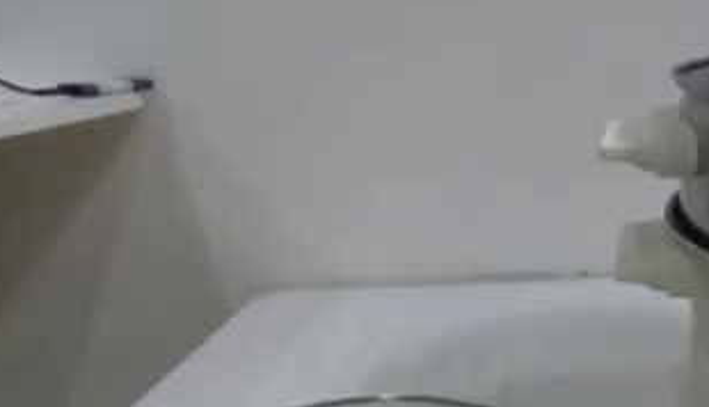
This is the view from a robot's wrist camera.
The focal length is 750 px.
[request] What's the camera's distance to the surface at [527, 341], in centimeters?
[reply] 58.8 centimeters.
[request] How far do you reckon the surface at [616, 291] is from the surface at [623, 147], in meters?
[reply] 0.360 meters.
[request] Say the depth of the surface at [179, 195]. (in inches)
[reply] 31.9 inches.
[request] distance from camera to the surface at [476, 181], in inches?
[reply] 28.4 inches.
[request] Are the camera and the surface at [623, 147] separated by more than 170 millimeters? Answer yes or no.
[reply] Yes.
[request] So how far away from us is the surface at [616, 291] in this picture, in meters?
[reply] 0.657 meters.
